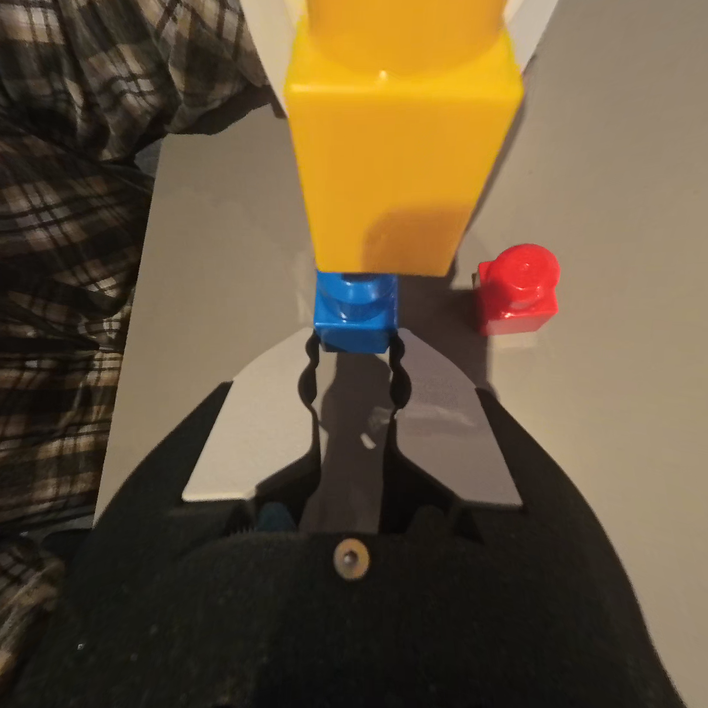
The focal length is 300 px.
The image puts the pale grey tabletop at (613, 191) at a depth of one hundred seventy-one millimetres.
The distance between the lens and the small blue one-stud plastic block at (354, 318) is one hundred five millimetres.
Measured point to point, the small red one-stud block at (516, 290) and the small blue one-stud plastic block at (354, 318) are seventy-three millimetres apart.
The small red one-stud block at (516, 290) is at a depth of one hundred twenty-six millimetres.
The scene depth at the point at (368, 295) is ninety-four millimetres.
